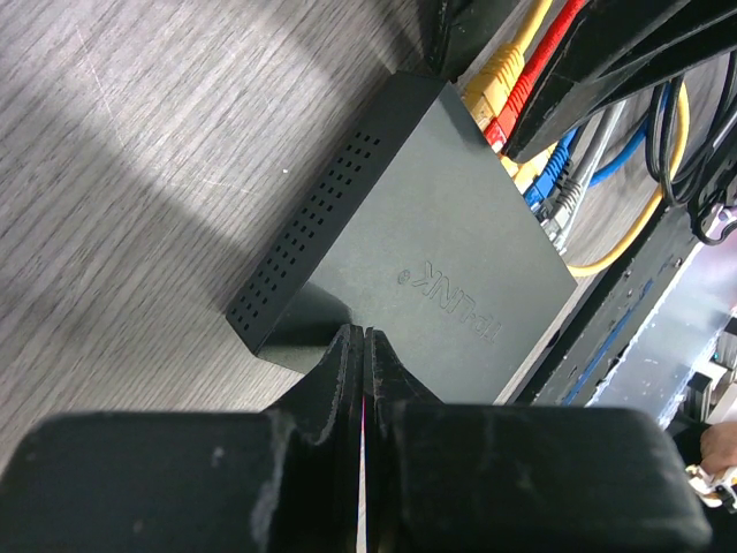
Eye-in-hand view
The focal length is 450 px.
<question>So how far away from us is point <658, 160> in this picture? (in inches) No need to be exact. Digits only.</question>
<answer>11</answer>
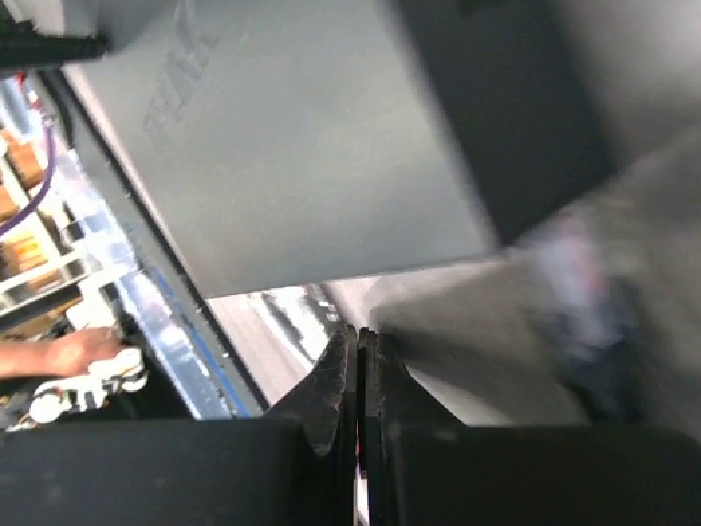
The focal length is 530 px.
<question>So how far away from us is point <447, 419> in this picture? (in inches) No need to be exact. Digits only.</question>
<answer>3</answer>
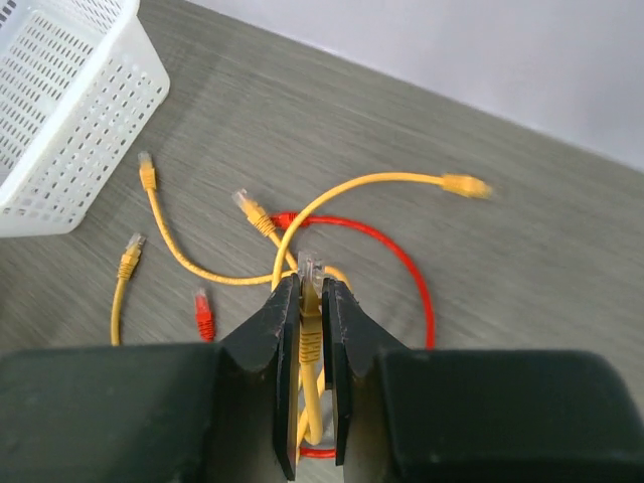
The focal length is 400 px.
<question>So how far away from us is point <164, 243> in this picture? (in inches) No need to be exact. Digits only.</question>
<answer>14</answer>
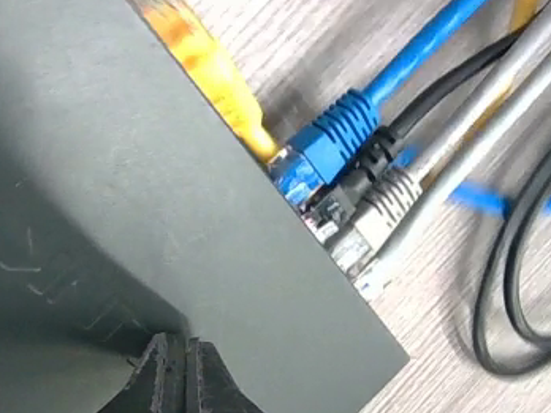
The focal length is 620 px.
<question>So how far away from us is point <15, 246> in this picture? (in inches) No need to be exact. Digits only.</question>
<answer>5</answer>
